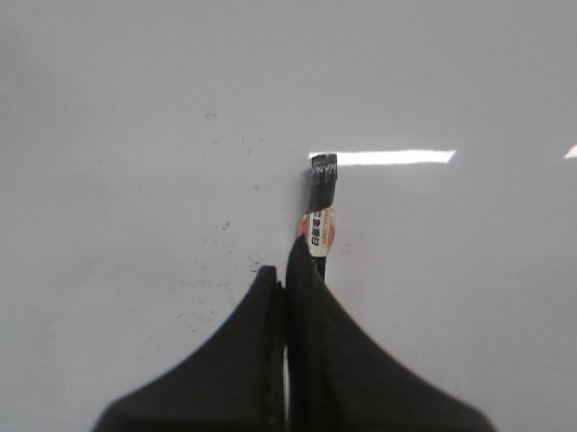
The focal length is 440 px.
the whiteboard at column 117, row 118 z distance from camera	35.7 cm
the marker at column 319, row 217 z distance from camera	34.0 cm
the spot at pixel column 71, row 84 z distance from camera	35.4 cm
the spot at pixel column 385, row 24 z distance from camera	35.5 cm
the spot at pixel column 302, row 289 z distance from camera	10.2 cm
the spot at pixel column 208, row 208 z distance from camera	36.3 cm
